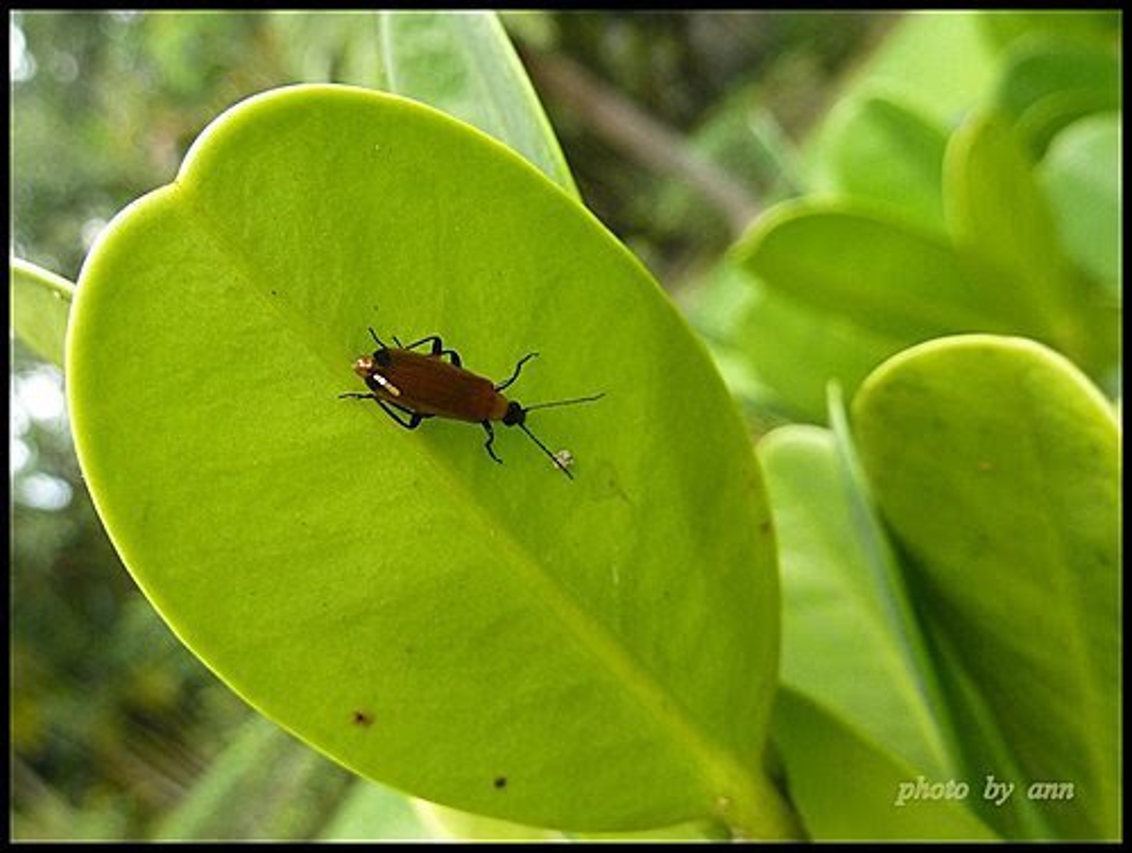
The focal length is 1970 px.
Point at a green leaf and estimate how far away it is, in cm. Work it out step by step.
Location: (422, 521)
Edge pixels: (170, 188), (761, 833)
Apparent size = √((761 − 170)² + (833 − 188)²) = 875 px
True size ≈ 6.1 cm
Depth = focal length × true size / apparent size = 1970 × 6.1 / 875 = 13.7 cm
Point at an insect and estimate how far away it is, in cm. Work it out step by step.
Location: (447, 390)
Edge pixels: (354, 363), (571, 458)
Apparent size = √((571 − 354)² + (458 − 363)²) = 237 px
True size ≈ 1.7 cm
Depth = focal length × true size / apparent size = 1970 × 1.7 / 237 = 14.1 cm
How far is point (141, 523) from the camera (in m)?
0.132
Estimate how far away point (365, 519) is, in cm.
13.5
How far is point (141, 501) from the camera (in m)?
0.131
